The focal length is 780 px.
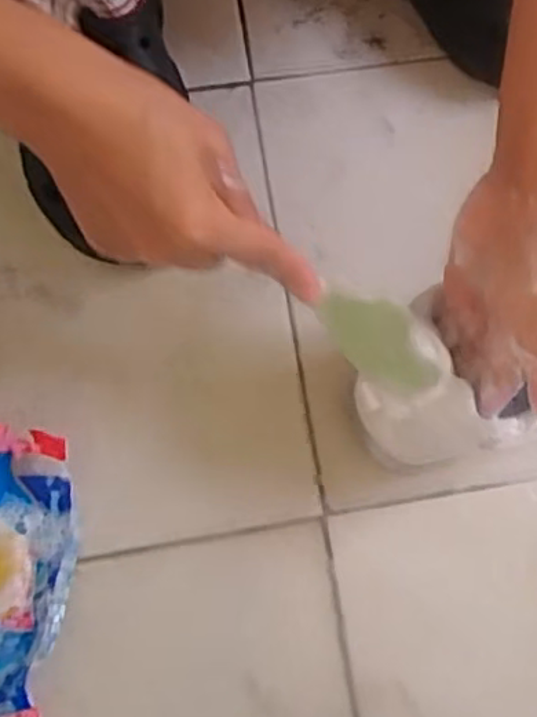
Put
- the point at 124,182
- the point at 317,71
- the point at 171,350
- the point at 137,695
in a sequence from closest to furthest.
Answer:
the point at 124,182, the point at 137,695, the point at 171,350, the point at 317,71

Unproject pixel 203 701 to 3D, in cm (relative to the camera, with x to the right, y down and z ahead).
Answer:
(-3.5, 19.1, 44.0)

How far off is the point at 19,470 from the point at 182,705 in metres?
0.16

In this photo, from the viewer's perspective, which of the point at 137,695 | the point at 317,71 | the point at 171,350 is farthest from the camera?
the point at 317,71

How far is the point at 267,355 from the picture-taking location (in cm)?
49.4

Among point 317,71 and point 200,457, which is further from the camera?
point 317,71

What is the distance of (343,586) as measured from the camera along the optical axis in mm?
450

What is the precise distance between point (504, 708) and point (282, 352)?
0.24 metres

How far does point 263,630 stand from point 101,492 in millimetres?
125

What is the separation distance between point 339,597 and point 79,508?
6.31 inches

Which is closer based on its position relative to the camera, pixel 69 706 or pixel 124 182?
pixel 124 182

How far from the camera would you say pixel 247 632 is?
44.8cm

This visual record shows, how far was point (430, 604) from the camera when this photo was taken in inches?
17.65

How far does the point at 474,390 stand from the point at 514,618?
14.8 cm

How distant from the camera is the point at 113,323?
1.640 ft

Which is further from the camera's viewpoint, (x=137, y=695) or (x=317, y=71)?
(x=317, y=71)

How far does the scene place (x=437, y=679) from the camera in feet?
1.44

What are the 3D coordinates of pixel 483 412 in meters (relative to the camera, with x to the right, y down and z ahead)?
(0.113, 0.029, 0.400)

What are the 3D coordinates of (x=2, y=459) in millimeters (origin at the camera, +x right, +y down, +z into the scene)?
(-153, 59, 470)

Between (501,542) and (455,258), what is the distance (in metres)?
0.18

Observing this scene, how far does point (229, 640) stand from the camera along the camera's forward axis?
0.45 meters

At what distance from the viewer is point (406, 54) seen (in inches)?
21.73

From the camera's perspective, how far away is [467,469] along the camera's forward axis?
18.18 inches
